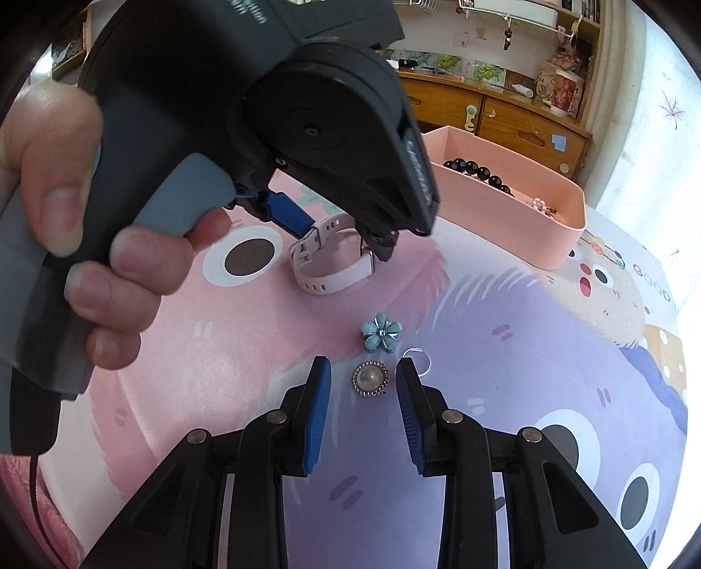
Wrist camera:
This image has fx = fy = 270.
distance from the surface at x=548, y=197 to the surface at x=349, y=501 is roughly 33.7 cm
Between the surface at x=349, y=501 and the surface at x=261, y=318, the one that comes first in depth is the surface at x=349, y=501.
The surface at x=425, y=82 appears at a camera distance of 63.5 cm.
